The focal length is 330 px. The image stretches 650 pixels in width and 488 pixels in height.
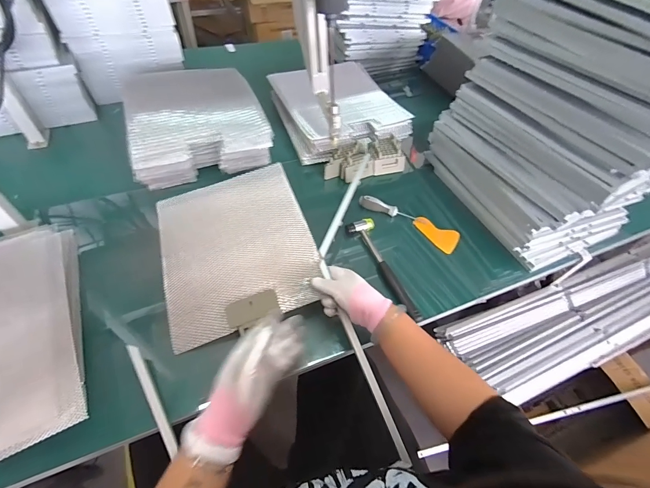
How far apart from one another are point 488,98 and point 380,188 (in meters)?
0.38

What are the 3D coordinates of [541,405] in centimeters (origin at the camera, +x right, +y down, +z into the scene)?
(66.7, 49.6, 100.2)

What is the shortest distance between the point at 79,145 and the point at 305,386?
86.6 centimetres

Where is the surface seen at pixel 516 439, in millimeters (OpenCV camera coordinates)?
(219, 224, 373)

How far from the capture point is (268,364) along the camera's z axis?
43.8 cm

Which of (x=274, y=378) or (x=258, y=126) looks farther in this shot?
(x=258, y=126)

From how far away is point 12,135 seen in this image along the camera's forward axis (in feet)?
2.50

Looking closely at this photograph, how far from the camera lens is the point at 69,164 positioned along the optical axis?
880 mm

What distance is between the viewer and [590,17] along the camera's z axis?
1.531 ft

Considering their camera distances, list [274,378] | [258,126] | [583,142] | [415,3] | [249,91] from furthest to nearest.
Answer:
[415,3], [249,91], [258,126], [583,142], [274,378]

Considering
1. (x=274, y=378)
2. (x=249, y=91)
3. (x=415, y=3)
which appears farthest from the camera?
(x=415, y=3)

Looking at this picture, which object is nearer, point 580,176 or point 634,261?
point 580,176

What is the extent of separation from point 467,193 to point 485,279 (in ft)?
0.67

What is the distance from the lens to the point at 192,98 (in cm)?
75.1

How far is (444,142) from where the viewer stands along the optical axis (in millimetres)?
769

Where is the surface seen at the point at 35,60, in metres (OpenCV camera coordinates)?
(-0.635, -0.402, 0.715)

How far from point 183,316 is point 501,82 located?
703 mm

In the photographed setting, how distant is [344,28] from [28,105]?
85.8 centimetres

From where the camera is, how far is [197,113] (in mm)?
715

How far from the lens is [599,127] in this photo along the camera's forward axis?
1.639ft

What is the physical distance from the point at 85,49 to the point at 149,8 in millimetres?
187

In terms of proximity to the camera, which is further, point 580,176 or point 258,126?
point 258,126

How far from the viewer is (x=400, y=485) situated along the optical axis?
30.5cm
